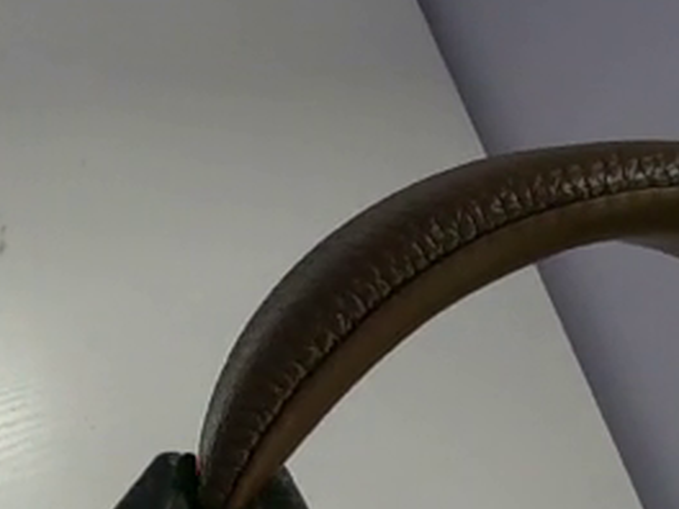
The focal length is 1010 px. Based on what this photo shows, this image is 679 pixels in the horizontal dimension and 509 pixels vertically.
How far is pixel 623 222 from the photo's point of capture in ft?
0.44

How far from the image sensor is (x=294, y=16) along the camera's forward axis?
76.8 cm

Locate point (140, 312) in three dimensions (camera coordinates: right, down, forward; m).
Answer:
(-0.113, 0.033, 0.564)

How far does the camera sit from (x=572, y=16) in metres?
0.81

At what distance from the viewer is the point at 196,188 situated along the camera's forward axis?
2.073 ft

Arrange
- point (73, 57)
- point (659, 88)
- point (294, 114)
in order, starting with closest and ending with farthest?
point (73, 57) < point (294, 114) < point (659, 88)

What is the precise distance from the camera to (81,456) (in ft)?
1.65

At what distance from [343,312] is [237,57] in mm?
606

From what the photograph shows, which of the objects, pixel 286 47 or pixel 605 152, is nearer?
pixel 605 152

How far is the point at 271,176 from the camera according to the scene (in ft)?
2.23

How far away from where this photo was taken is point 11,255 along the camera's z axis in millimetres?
525

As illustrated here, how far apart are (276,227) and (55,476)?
23.9cm

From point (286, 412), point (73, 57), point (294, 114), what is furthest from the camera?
point (294, 114)

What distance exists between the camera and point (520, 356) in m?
0.78

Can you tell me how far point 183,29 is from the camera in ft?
2.24

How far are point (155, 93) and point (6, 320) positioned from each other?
199 millimetres

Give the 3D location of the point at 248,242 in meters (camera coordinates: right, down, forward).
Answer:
(-0.059, -0.007, 0.641)

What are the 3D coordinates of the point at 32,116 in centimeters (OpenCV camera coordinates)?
(-17.5, -7.8, 57.2)

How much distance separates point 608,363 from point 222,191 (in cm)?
36.4

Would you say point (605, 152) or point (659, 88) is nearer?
point (605, 152)

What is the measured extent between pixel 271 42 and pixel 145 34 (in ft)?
0.36

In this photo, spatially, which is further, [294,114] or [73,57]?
[294,114]

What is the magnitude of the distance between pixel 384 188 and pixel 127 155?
0.709 ft
